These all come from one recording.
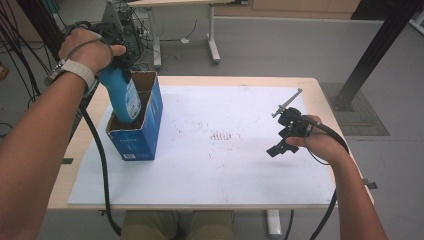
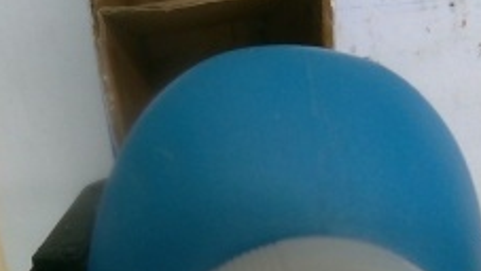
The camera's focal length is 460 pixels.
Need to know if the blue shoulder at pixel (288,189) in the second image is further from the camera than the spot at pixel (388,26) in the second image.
no

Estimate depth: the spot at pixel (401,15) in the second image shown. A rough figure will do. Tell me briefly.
Approximately 0.37m.

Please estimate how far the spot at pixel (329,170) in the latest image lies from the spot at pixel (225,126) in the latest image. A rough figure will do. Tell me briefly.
Just about 0.02m.

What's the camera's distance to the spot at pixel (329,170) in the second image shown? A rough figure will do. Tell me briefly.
I'd say 0.08m.

